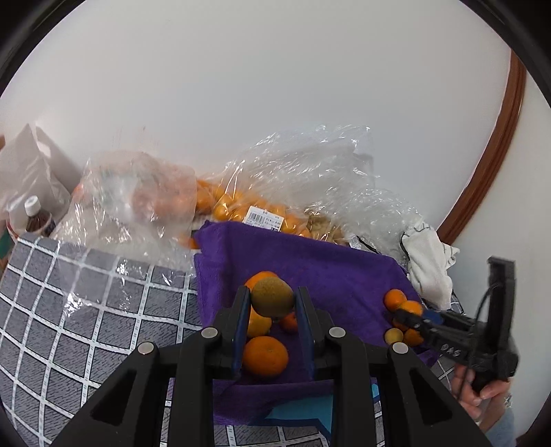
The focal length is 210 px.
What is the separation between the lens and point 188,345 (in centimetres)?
6.8

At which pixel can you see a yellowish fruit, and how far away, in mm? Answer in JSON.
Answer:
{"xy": [258, 325], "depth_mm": 182}

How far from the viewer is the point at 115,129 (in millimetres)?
270

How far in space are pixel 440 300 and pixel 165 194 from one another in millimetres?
528

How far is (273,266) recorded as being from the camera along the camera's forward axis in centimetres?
28.6

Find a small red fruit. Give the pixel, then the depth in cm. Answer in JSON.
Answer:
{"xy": [289, 322], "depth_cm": 20.8}

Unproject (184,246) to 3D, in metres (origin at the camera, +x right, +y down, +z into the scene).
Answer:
(-0.101, 0.008, 0.229)

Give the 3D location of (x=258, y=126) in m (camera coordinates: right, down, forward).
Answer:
(-0.025, -0.192, 0.325)

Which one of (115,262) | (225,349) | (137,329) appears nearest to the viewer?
(225,349)

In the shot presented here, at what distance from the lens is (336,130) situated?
13.57 inches

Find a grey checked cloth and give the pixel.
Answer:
(86, 309)

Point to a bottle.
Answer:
(36, 218)

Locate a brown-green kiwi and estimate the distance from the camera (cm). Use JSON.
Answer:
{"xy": [272, 297], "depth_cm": 11.4}

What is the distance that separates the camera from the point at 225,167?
0.342 metres

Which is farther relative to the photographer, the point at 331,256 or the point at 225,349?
the point at 331,256

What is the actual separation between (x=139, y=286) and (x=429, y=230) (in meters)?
0.585

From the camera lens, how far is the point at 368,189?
40.8cm

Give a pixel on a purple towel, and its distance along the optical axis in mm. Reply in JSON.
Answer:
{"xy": [327, 265], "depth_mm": 329}

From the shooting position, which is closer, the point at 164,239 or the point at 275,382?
the point at 275,382

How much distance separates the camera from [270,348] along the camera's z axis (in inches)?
6.45

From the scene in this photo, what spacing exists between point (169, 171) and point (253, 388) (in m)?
0.292

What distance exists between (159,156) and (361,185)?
0.401 meters

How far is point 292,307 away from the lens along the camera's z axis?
11.7cm
